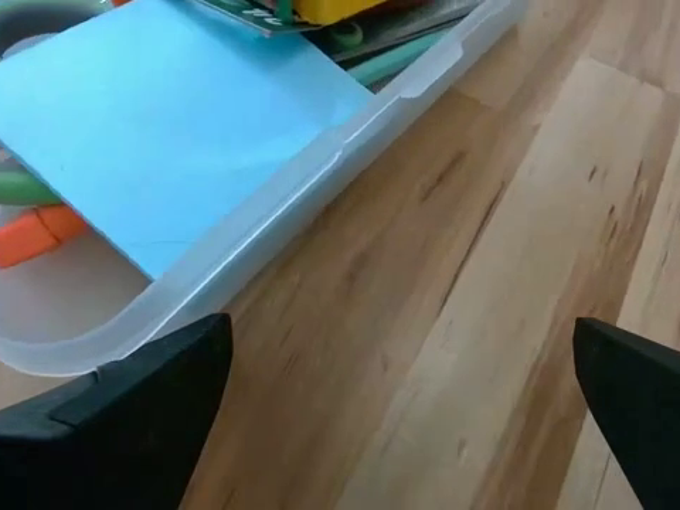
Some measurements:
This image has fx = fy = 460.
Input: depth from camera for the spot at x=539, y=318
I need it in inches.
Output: approx. 5.0 in
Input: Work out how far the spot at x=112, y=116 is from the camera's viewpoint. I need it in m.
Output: approx. 0.125 m
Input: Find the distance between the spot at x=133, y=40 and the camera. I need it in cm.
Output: approx. 13.5 cm
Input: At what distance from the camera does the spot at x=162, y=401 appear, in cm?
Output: approx. 7.7 cm
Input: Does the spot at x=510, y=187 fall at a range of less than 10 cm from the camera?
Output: no
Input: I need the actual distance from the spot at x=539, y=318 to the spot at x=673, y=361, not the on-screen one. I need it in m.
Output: approx. 0.050 m
